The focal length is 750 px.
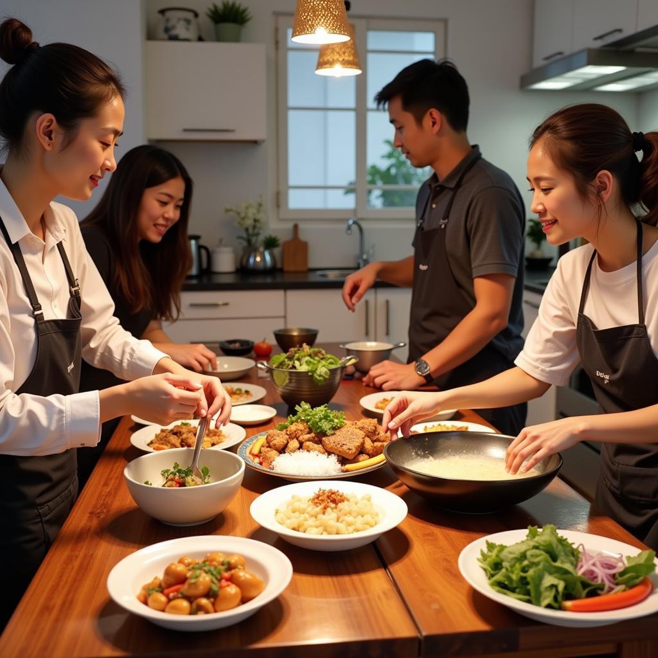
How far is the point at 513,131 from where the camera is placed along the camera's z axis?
4.91 meters

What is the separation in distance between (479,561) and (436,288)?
153 cm

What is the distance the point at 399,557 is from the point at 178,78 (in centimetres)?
362

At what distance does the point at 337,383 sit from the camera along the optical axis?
2072 mm

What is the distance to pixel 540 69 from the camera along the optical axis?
439 centimetres

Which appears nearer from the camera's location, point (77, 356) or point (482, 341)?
point (77, 356)

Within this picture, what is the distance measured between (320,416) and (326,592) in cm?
59

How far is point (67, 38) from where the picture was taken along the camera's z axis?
155 inches

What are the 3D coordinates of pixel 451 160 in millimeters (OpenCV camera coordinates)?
(425, -583, 2602)

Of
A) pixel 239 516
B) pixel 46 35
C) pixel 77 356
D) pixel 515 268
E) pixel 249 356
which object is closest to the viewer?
pixel 239 516

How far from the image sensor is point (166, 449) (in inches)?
63.9

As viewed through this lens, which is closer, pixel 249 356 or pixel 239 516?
pixel 239 516

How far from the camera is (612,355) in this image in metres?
1.61

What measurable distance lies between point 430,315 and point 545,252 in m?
2.62

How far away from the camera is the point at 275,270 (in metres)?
4.85

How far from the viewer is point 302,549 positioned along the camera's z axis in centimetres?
127

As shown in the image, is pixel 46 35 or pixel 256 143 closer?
pixel 46 35

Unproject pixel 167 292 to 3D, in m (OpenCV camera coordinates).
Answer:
(-0.58, -0.13, 2.69)

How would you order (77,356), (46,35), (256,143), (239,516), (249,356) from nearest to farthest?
1. (239,516)
2. (77,356)
3. (249,356)
4. (46,35)
5. (256,143)

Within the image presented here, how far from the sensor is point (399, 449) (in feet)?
5.06

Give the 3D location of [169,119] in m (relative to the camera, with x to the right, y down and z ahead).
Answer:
(-0.91, -1.20, 4.28)

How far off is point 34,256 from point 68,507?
55 cm

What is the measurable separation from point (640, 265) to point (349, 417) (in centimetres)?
84
